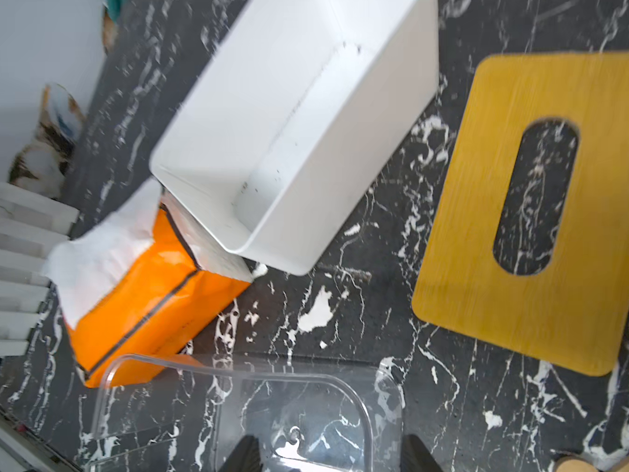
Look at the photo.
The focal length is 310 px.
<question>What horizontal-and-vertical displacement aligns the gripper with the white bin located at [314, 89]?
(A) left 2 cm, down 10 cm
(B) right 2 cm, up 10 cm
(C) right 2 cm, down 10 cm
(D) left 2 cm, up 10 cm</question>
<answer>D</answer>
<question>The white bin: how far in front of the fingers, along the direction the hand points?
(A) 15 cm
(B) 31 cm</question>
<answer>B</answer>
